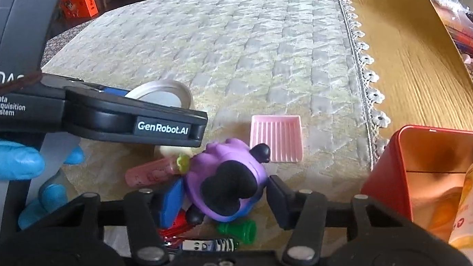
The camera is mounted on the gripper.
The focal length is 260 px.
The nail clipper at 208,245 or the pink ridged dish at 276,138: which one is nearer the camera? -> The nail clipper.
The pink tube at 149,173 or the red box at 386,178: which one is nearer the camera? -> The red box.
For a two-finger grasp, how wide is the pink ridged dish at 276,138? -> 4.2 cm.
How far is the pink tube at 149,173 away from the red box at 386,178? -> 15.3 cm.
